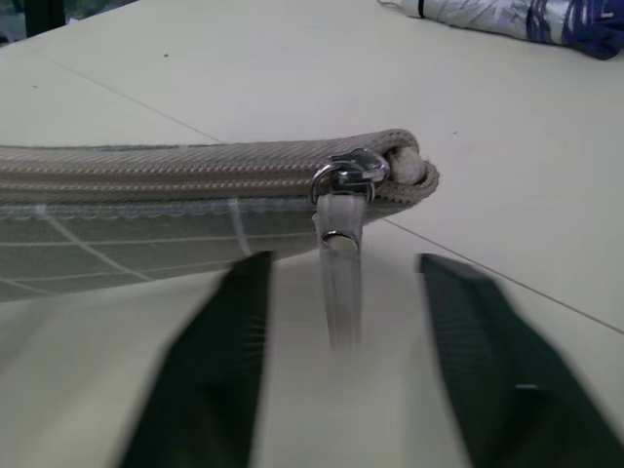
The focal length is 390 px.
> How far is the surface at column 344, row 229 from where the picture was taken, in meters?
It's roughly 0.087 m from the lens.
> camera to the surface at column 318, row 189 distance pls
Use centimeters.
Maybe 9.1 cm.
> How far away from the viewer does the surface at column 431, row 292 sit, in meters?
It's 0.095 m away.
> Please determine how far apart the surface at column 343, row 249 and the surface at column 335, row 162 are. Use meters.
Close to 0.020 m.
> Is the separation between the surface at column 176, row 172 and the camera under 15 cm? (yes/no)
yes
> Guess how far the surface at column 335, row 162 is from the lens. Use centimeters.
8.9 cm.
